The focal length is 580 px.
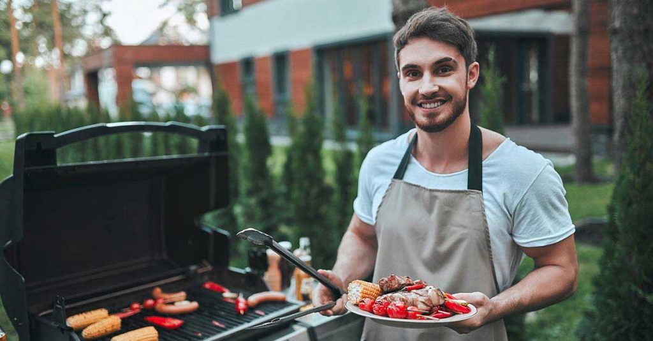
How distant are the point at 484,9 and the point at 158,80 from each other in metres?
12.8

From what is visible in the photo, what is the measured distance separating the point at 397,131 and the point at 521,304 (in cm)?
1036

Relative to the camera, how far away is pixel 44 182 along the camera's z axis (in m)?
2.13

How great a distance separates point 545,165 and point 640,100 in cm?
123

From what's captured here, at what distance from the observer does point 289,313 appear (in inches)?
92.2

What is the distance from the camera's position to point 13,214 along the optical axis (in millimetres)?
1940

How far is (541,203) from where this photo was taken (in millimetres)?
1786

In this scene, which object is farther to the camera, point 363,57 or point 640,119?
point 363,57

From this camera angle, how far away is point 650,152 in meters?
2.73

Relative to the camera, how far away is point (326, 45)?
46.2 ft

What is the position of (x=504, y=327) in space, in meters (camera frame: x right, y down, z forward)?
(0.62, 0.55, 2.01)

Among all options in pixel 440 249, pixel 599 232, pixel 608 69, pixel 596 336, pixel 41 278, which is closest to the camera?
pixel 440 249

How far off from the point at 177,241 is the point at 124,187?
0.39m

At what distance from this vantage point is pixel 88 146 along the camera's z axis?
891cm

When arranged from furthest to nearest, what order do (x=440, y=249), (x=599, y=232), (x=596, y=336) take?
(x=599, y=232) > (x=596, y=336) > (x=440, y=249)

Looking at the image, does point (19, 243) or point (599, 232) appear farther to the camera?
point (599, 232)

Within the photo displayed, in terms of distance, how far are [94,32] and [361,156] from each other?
2.65 m

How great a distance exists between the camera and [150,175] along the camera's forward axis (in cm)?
263

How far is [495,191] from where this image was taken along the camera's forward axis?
1843 mm

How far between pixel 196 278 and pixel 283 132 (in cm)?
1301

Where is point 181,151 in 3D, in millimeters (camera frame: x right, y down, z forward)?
(-1664, -216, 6605)

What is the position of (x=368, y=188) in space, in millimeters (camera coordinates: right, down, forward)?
(161, 68, 2221)

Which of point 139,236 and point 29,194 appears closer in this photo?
point 29,194
